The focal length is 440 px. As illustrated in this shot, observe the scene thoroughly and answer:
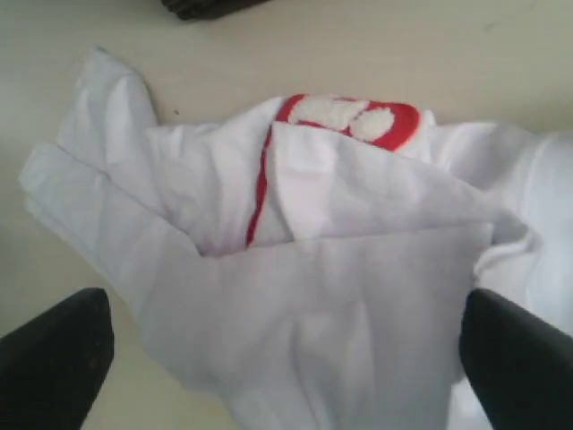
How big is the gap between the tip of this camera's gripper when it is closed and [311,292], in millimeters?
79

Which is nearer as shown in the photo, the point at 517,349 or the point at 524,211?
the point at 517,349

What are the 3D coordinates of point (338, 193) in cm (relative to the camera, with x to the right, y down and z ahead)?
(2.5, -0.2, 20.6)

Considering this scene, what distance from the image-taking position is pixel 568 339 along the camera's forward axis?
90 mm

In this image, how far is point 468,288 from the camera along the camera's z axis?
0.149 metres

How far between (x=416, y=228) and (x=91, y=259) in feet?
0.976

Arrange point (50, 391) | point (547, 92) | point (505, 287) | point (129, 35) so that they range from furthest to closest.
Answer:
point (129, 35) > point (547, 92) > point (505, 287) > point (50, 391)

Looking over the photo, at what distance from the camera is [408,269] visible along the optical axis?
16.8 cm

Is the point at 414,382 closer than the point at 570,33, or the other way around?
the point at 414,382

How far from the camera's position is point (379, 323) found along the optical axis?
6.58 inches

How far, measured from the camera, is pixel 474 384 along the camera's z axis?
0.372ft

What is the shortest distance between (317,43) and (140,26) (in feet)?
0.875

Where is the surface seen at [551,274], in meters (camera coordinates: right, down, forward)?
(0.088, 0.025, 0.147)

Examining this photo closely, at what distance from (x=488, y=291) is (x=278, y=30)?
293mm

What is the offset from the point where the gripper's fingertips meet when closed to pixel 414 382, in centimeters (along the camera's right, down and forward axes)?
(4.4, 3.0, 2.9)

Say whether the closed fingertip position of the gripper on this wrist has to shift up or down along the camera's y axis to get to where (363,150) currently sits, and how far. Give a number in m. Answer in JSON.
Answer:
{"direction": "up", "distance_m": 0.053}

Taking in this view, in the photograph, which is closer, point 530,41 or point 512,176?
point 512,176

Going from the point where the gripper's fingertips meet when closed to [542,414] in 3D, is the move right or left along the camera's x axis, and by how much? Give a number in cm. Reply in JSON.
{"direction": "right", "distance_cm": 5.1}

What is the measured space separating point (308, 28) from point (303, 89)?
56mm

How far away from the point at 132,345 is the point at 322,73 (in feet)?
0.814

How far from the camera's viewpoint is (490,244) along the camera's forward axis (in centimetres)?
15.3

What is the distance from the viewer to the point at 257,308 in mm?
207

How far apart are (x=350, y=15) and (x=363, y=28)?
0.063 ft

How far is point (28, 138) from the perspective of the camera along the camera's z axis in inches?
23.11

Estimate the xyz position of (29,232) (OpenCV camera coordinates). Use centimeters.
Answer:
(-28.7, 3.8, 49.9)

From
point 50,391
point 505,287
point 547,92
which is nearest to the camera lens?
point 50,391

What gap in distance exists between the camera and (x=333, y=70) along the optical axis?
0.306 m
